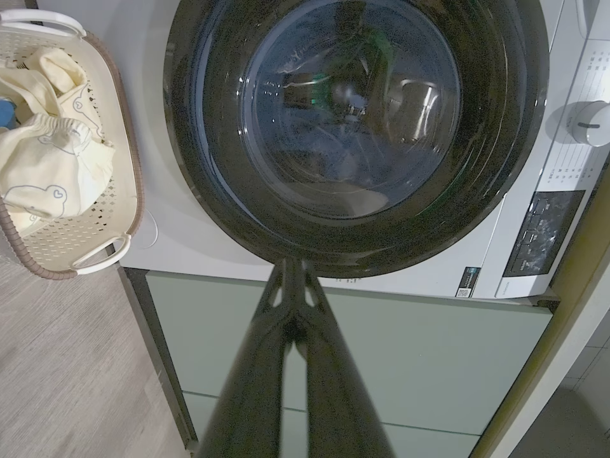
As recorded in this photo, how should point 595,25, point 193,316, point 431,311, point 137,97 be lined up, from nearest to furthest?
point 595,25, point 137,97, point 431,311, point 193,316

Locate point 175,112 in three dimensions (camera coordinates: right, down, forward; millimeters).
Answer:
(-181, -162, 422)

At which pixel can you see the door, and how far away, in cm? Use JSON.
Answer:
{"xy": [352, 140], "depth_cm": 46.2}

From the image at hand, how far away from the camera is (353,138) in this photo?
18.13 inches

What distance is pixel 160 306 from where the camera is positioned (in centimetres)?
67.8

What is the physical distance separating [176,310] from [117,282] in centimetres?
14.5

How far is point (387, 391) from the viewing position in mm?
683

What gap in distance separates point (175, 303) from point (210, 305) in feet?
0.278

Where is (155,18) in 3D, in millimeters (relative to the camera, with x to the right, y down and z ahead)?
(-204, -286, 400)

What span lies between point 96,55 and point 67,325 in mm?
463

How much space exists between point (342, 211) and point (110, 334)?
573 mm

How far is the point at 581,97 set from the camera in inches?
15.09

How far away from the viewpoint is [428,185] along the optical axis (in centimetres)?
44.5

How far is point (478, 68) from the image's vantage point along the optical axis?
373 millimetres

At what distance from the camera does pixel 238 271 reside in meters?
0.588

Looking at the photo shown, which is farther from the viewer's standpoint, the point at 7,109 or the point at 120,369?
the point at 120,369

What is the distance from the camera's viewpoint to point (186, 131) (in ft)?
1.421

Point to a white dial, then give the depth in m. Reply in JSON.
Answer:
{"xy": [593, 120], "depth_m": 0.376}

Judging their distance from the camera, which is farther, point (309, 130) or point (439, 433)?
point (439, 433)
